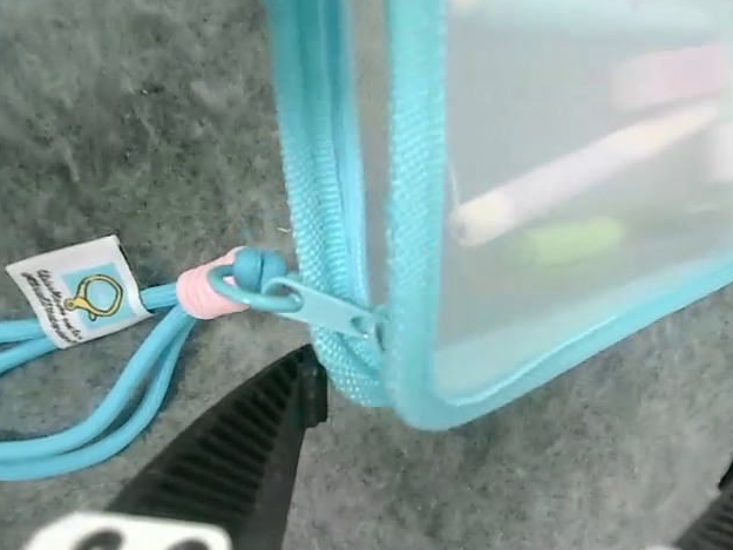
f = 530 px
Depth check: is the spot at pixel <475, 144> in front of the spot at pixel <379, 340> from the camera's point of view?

no

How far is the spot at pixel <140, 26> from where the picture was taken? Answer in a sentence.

The spot at pixel <140, 26> sits 15.8 cm from the camera.

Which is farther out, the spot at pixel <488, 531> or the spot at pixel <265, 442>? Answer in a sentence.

Seen from the camera, of the spot at pixel <488, 531> and the spot at pixel <265, 442> the further one is the spot at pixel <488, 531>.

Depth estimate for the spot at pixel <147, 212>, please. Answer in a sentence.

The spot at pixel <147, 212> sits 16.2 cm from the camera.

